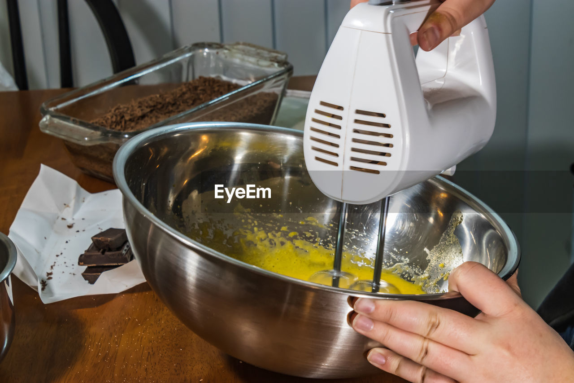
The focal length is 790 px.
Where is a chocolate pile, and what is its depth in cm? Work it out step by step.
Location: (105, 253)
Endpoints: (81, 275), (125, 235)
Span in pixels = √((125 - 81)² + (275 - 235)²) = 59 px
Real span ≈ 4.5 cm
Distance from the camera = focal length × real span / span in pixels = 790 × 4.5 / 59 = 60.3 cm
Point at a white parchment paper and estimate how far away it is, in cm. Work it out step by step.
Location: (65, 237)
Endpoints: (40, 167), (87, 294)
Span in pixels = √((87 - 40)² + (294 - 167)²) = 135 px
Real span ≈ 10.8 cm
Distance from the camera = focal length × real span / span in pixels = 790 × 10.8 / 135 = 63.2 cm
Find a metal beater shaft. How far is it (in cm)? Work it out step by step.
Location: (380, 244)
Endpoints: (375, 292), (387, 196)
Span in pixels = √((387 - 375)² + (292 - 196)²) = 97 px
Real span ≈ 6.7 cm
Distance from the camera = focal length × real span / span in pixels = 790 × 6.7 / 97 = 54.6 cm
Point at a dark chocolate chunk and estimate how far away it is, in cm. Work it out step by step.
Location: (106, 256)
Endpoints: (78, 259), (131, 253)
Span in pixels = √((131 - 78)² + (259 - 253)²) = 53 px
Real span ≈ 4.0 cm
Distance from the camera = focal length × real span / span in pixels = 790 × 4.0 / 53 = 59.6 cm
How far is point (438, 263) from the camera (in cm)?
55.8
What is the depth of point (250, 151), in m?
0.61
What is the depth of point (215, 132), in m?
0.60
